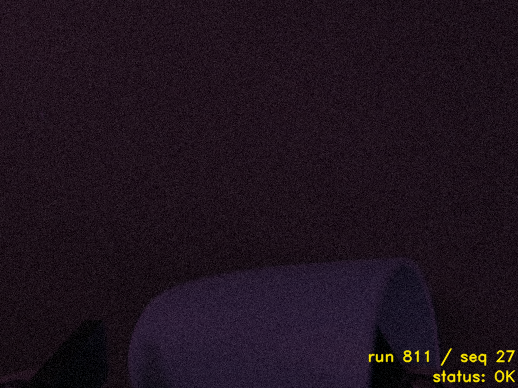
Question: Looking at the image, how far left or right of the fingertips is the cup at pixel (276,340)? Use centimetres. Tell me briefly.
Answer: Should be 1.6cm to the right.

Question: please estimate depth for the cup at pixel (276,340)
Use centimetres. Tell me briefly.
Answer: About 12.3cm.

